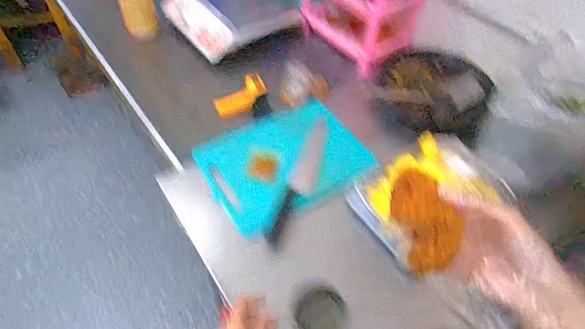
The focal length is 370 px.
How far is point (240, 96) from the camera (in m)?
0.91
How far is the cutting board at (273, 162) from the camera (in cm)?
77.8
